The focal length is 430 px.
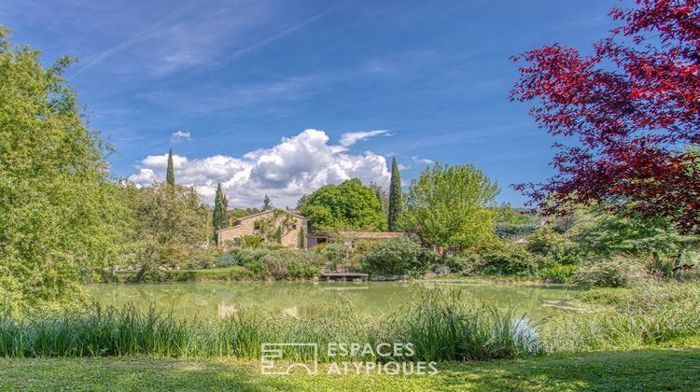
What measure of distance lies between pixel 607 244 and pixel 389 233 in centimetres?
2164

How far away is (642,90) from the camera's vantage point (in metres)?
3.25

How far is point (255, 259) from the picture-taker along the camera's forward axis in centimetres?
2850

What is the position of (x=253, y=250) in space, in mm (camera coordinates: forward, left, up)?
(29438, 6593, -3726)

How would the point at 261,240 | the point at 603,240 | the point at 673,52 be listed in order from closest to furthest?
the point at 673,52 → the point at 603,240 → the point at 261,240

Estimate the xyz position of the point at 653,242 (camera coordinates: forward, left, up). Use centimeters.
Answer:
(1548, -1091, -166)

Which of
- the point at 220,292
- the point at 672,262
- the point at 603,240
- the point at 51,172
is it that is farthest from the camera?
the point at 220,292

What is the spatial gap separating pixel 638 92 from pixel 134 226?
93.5 feet

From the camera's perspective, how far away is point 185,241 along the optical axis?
27.9 meters

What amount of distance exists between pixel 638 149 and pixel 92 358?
20.8 ft

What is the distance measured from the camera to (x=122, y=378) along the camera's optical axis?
161 inches

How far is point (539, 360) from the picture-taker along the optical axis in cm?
516

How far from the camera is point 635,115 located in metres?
3.66

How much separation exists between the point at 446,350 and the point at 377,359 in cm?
88

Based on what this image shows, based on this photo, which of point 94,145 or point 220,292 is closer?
point 94,145

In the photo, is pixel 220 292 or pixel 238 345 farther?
pixel 220 292

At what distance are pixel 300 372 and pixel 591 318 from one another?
19.3ft

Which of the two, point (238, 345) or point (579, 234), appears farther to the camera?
point (579, 234)

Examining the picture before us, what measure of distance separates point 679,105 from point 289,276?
24.8 m

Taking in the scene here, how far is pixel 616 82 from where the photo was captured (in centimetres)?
380

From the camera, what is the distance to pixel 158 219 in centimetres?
2686

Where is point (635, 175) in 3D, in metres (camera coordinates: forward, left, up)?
(3.59, -2.37, 0.17)

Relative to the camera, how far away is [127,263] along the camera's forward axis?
2070cm
